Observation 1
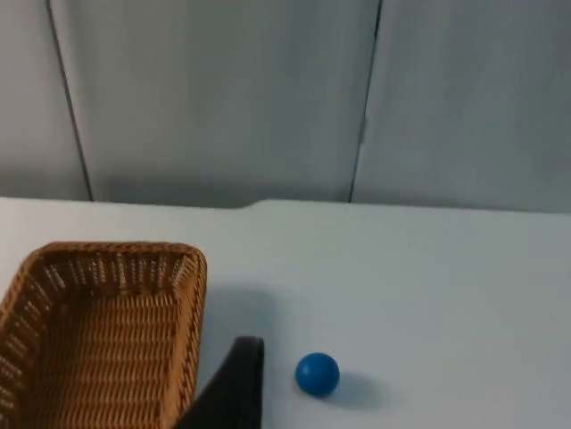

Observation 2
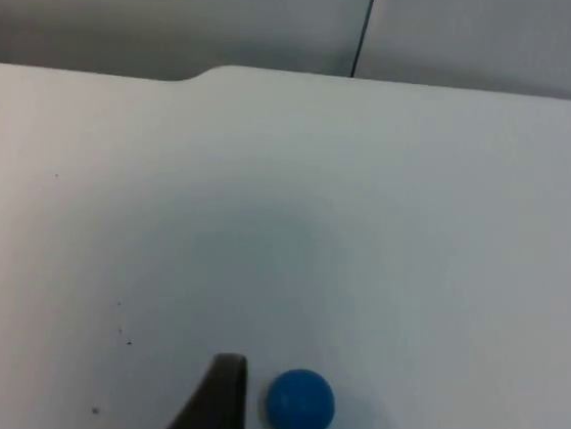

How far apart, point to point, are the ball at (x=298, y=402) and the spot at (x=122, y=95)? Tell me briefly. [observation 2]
About 32.6 centimeters apart.
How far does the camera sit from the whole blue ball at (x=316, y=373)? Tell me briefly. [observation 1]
51.9 centimeters from the camera.
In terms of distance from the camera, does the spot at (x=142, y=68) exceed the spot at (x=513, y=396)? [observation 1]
Yep.
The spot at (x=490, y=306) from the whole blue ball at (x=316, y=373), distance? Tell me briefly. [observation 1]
Approximately 24.9 centimeters.
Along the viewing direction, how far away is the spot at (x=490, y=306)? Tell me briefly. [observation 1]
64.4 centimeters or so.
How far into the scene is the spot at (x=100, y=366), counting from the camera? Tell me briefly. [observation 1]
Approximately 54.9 centimeters.
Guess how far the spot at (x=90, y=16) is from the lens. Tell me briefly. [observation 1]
The spot at (x=90, y=16) sits about 66.9 centimeters away.
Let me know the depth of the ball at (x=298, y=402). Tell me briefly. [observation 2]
The depth is 37.9 centimeters.
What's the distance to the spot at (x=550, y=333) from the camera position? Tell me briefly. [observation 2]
Looks like 46.7 centimeters.
